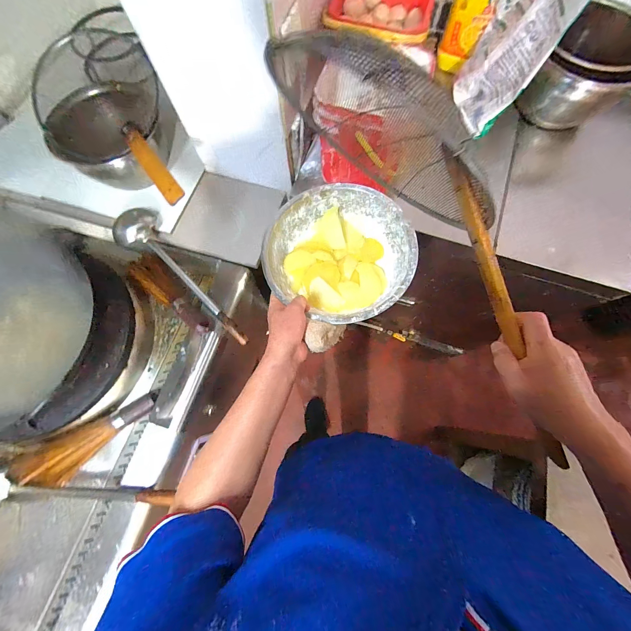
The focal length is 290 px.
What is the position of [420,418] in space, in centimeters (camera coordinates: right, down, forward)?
(57.6, 56.5, 156.3)

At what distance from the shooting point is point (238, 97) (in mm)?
627

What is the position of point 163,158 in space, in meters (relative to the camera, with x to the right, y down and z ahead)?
(-0.411, -0.426, 0.771)

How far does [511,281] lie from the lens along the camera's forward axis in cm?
75.9

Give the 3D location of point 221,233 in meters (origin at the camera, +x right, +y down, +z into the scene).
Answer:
(-0.256, -0.224, 0.779)

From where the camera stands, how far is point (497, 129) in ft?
2.682

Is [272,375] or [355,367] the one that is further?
[355,367]

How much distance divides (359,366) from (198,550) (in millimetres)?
1366

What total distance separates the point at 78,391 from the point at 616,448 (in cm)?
88.9

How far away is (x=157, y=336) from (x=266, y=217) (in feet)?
1.423

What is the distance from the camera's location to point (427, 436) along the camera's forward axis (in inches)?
60.72

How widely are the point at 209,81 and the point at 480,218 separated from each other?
637 mm

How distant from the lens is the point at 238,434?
37.5cm

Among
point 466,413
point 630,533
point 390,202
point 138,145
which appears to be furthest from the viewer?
point 466,413

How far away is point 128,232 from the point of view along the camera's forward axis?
71.2 centimetres

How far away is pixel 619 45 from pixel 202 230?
1.117m

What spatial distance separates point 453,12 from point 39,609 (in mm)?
1706

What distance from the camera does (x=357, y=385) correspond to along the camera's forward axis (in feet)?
5.201

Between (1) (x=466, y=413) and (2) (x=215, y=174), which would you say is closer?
(2) (x=215, y=174)

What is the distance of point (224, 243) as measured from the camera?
2.547 feet

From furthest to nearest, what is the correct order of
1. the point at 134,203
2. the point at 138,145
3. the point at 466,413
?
the point at 466,413 → the point at 134,203 → the point at 138,145

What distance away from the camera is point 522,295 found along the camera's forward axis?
2.495 ft

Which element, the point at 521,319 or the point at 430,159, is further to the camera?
the point at 430,159
